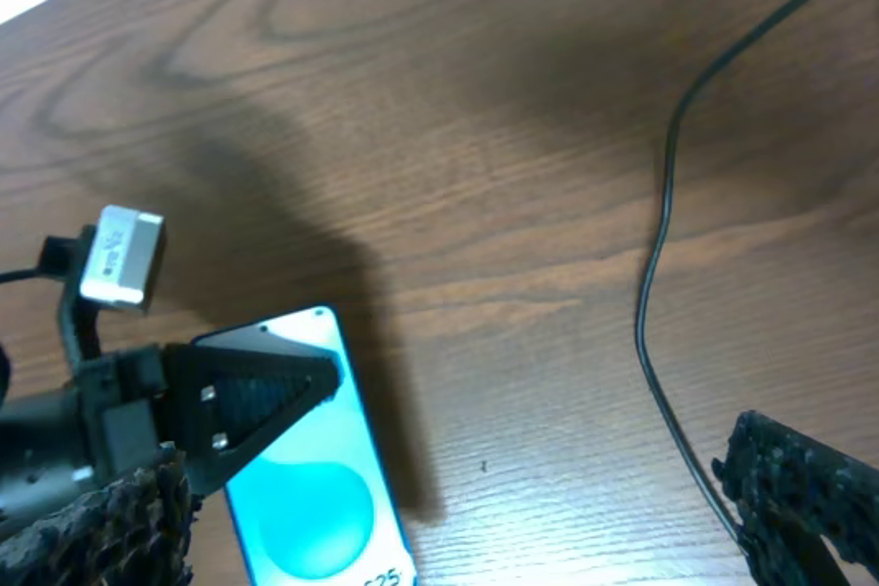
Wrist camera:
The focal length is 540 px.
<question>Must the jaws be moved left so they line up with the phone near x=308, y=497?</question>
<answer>yes</answer>
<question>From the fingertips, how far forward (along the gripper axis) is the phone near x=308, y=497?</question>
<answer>It's 125 mm.</answer>
